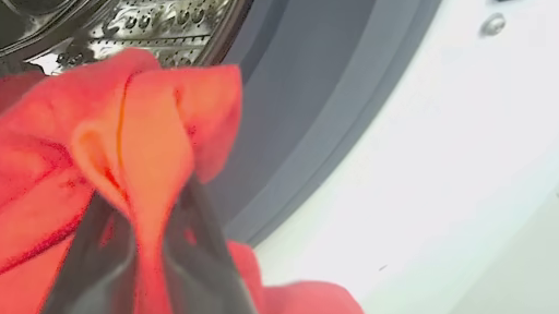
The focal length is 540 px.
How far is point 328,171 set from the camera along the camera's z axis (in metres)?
0.238

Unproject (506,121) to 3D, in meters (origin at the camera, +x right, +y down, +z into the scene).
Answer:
(0.095, -0.015, 0.258)

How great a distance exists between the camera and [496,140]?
263 mm

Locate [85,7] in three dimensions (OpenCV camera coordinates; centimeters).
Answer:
(-19.0, -15.0, 50.9)

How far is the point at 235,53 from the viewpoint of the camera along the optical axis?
0.252 metres

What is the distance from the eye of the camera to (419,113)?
0.242 m

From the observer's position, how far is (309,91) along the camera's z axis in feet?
0.699

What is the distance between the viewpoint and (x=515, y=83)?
0.248 metres

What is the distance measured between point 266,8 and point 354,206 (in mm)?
105

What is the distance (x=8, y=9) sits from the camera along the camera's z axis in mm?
485

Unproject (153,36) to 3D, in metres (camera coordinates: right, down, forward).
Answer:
(-0.111, -0.108, 0.471)

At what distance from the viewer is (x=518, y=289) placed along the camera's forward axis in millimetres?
717

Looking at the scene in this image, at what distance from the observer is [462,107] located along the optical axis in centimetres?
25.1
